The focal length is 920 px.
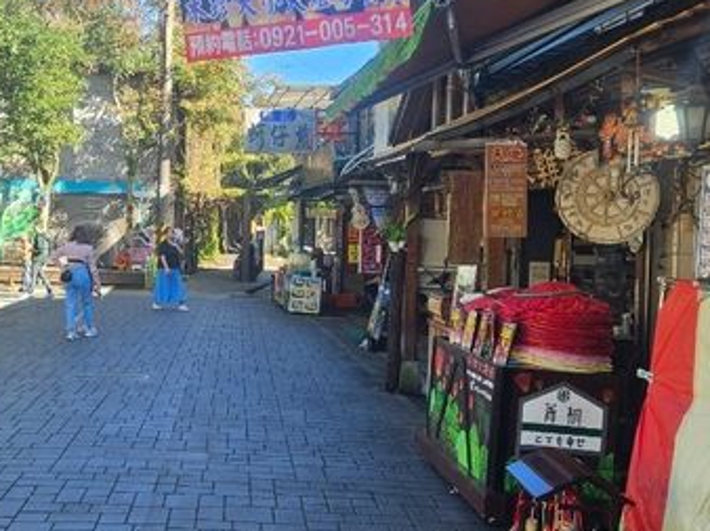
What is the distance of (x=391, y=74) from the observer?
6.89 metres

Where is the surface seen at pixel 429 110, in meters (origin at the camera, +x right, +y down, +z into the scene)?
(0.88, -1.87, 11.10)

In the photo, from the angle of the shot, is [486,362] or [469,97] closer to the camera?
[486,362]

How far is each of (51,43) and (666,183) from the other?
18.5m

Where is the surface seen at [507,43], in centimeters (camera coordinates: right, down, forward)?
(94, -138, 577)

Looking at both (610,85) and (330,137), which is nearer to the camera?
(610,85)

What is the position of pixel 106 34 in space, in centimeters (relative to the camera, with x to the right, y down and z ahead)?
(-784, -728, 2817)

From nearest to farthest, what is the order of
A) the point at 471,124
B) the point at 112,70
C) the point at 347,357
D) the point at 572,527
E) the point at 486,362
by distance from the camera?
the point at 572,527 → the point at 486,362 → the point at 471,124 → the point at 347,357 → the point at 112,70

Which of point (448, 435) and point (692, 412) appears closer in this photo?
point (692, 412)

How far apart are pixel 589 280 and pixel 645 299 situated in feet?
6.87

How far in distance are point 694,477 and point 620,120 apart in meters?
3.01

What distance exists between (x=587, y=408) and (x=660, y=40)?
2.18 meters

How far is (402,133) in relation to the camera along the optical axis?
1174cm

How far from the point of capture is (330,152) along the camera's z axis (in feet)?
65.2

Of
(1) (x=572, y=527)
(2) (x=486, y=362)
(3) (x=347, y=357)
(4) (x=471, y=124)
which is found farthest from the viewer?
(3) (x=347, y=357)

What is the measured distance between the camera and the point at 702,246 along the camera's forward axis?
161 inches

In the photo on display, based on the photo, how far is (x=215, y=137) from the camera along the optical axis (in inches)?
1191

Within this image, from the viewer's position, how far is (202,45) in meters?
6.23

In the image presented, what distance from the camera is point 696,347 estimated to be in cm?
398

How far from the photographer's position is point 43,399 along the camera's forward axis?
892cm

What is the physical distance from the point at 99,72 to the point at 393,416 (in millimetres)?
22691

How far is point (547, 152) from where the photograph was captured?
7929mm

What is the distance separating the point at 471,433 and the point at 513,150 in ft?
7.97
